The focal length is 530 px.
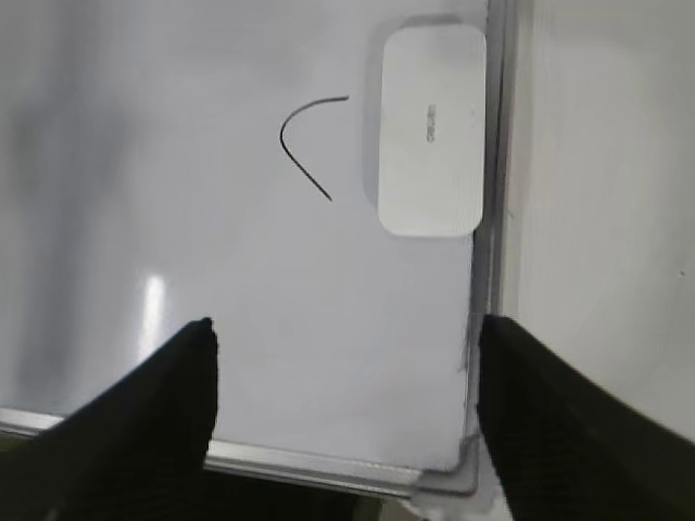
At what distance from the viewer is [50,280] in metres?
0.394

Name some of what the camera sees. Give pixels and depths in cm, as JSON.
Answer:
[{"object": "eraser", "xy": [431, 128], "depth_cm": 31.8}, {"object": "blackboard", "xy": [218, 272], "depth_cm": 36.6}]

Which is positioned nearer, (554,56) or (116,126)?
(554,56)

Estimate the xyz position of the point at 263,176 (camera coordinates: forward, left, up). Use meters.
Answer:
(0.366, 0.060, 0.044)

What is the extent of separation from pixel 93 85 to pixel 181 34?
3.09 inches

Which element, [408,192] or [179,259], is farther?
[179,259]

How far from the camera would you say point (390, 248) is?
0.342 m

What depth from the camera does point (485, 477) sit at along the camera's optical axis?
1.008ft

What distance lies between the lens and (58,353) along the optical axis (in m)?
0.386

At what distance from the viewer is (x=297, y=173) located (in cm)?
36.1

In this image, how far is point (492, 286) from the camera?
0.325 meters

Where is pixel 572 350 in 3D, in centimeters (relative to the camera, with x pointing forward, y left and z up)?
(31.9, -13.2, -6.5)

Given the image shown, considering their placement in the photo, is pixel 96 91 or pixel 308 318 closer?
pixel 308 318

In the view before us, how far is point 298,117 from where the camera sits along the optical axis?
1.197ft

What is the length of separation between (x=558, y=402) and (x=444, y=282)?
0.251 m

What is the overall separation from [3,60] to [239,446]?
0.351 meters

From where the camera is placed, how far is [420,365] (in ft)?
1.078

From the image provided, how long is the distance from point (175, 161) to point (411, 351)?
212mm
